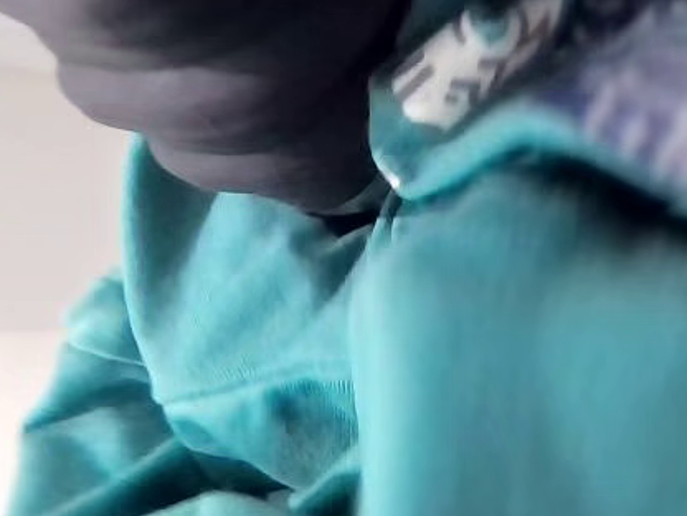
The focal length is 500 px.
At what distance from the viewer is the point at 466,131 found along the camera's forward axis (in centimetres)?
7.8

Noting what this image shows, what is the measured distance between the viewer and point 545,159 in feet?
0.243

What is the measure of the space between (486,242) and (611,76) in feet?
0.114

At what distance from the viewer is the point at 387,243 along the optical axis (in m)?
0.080

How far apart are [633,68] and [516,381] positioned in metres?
0.052

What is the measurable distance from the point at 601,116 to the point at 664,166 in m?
0.011

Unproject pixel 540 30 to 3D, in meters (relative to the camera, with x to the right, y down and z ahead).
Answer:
(0.031, -0.036, 0.076)

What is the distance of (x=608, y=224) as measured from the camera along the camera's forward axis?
0.066 m

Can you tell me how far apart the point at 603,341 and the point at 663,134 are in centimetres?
3.3

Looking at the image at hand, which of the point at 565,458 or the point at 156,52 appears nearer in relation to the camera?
the point at 565,458

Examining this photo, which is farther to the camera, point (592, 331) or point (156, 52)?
point (156, 52)

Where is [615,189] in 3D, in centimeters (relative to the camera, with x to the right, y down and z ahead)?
(4.0, -1.0, 7.0)

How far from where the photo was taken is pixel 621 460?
0.174 ft

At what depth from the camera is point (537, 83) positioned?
0.077 meters

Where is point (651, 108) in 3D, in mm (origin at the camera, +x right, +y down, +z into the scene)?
(45, -22, 70)

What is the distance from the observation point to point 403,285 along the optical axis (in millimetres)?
68

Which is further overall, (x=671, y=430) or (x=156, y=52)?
(x=156, y=52)

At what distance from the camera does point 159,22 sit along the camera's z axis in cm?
9.2

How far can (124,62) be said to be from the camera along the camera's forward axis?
0.094 meters
